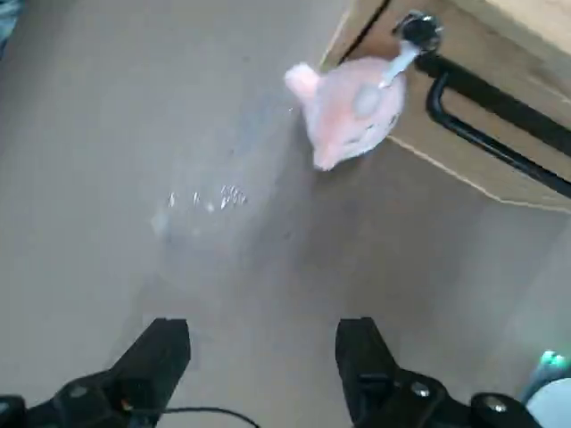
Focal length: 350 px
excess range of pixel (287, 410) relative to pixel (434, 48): 34 cm.
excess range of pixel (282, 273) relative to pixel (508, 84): 29 cm.
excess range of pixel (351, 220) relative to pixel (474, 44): 31 cm.
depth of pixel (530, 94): 22 cm.
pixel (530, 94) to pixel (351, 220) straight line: 31 cm.
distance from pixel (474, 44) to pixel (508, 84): 4 cm.
